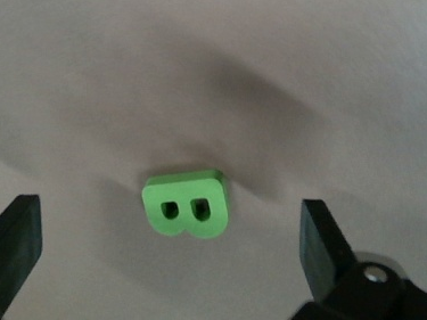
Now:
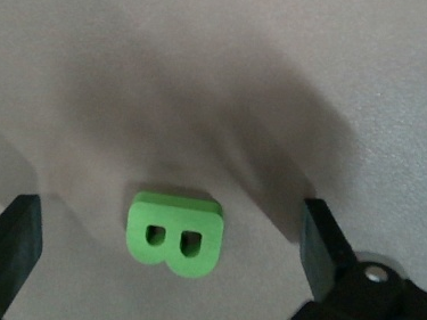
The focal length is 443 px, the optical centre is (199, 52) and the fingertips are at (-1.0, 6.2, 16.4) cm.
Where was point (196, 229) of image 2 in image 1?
[201, 196]
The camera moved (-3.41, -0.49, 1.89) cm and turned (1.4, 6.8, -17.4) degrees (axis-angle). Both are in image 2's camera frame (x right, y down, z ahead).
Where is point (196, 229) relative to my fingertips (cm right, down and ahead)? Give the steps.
Same point in image 1: (201, 196)
Lens distortion: small
Without the rotation = (201, 196) rotated by (-1.4, -6.8, 17.4) degrees = (103, 196)
Parallax in x = 103 - 196 = -93 px
Pixels from centre = 103 - 199 = -96 px
Depth = (focal length * move right - pixels from centre * move ahead) / parallax = (443 * (-3.41) - (-96) * 1.89) / (-93) = (-1510.63 - (-181.44)) / (-93) = -1329.19 / (-93) = 14.3 cm
Right of the camera = (x - centre x) * depth / focal length = (196 - 199) * 14.3 / 443 = -0.1 cm
Down from the camera = (y - centre y) * depth / focal length = (229 - 52) * 14.3 / 443 = 5.7 cm
Offset = (right, down, depth) - fingertips = (-0.1, 5.7, 14.3) - (-1.0, 6.2, 16.4) = (0.9, -0.5, -2.1) cm
Between the fingers? yes
